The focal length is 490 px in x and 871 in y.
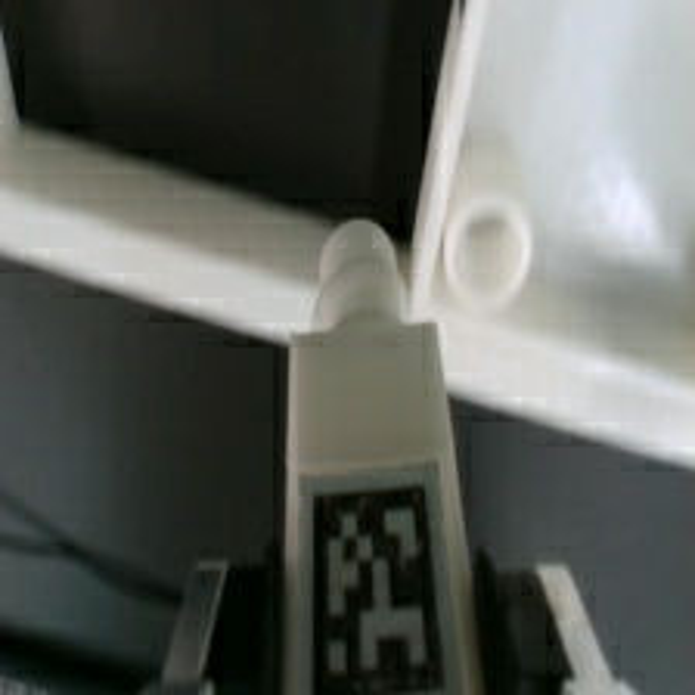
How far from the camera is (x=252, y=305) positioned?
0.723ft

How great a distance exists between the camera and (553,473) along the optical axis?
11.10 inches

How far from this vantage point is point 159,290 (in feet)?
0.723

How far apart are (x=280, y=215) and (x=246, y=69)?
4.0 centimetres

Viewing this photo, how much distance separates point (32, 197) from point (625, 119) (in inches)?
9.75

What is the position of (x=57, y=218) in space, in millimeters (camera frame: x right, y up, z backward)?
(-128, 30, -214)

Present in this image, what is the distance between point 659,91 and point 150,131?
0.212m

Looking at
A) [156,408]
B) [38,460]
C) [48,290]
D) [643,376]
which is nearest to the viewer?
[643,376]

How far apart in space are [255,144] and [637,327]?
17.7cm

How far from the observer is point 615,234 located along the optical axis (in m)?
0.214

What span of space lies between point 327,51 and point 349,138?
0.92 inches

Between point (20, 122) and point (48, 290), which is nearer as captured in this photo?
point (20, 122)

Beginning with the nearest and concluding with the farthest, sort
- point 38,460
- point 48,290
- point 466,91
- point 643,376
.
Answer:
point 466,91 → point 643,376 → point 48,290 → point 38,460

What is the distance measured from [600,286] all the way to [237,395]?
7.67 inches

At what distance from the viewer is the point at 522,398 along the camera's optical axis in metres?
0.222

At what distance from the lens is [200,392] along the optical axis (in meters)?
0.291

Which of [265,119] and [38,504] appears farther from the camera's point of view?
[38,504]

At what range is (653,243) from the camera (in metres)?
0.213

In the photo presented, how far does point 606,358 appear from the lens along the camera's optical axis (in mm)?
209

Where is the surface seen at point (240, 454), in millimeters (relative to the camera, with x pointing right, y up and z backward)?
(-71, -40, -310)

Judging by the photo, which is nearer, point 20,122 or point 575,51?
point 575,51

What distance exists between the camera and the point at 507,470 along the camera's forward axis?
0.936ft

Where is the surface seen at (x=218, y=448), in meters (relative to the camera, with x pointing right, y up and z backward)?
(-0.084, -0.038, -0.310)
